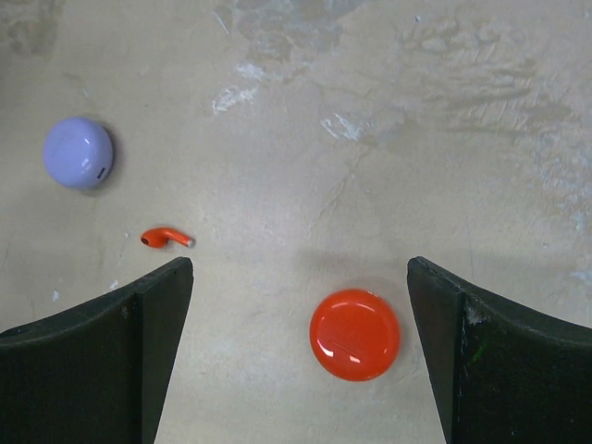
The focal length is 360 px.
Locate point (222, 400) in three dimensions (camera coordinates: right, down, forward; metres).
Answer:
(-0.051, 0.112, 0.233)

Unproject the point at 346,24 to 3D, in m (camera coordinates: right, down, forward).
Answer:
(0.026, -0.119, 0.213)

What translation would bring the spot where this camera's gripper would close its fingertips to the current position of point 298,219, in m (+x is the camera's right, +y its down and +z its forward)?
(-0.001, -0.020, 0.070)

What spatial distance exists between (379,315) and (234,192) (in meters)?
0.115

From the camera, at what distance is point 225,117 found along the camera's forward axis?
0.764 ft

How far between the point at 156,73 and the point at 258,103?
0.080 meters

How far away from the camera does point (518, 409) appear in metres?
0.074

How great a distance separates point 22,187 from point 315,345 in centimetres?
25.7

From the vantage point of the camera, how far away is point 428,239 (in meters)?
0.200

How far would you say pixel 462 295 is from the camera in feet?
0.330

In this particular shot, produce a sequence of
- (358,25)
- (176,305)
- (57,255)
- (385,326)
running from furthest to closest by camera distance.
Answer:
(57,255) > (358,25) > (385,326) > (176,305)

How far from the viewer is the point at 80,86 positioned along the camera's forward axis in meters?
0.264

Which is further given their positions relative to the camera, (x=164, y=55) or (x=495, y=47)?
(x=164, y=55)

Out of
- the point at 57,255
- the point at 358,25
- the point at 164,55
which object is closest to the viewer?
the point at 358,25

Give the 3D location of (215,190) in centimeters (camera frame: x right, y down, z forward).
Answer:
(-5.5, -2.4, 23.4)

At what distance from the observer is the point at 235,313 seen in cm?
23.0

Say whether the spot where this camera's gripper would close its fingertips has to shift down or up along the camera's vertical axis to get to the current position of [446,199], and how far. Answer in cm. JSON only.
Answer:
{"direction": "up", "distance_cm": 3.1}

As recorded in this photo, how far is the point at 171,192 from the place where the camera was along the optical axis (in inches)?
9.57

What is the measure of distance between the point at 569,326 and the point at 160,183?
0.765 feet

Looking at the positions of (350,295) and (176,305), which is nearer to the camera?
(176,305)

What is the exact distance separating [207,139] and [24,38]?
0.183 metres

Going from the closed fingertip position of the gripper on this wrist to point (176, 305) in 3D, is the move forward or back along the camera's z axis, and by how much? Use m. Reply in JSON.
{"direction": "back", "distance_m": 0.018}

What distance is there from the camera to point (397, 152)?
0.205 m

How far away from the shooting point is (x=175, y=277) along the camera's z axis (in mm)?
130

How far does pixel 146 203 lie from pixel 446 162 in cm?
19.3

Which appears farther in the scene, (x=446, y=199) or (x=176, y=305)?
(x=446, y=199)

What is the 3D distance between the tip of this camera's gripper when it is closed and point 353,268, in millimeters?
69
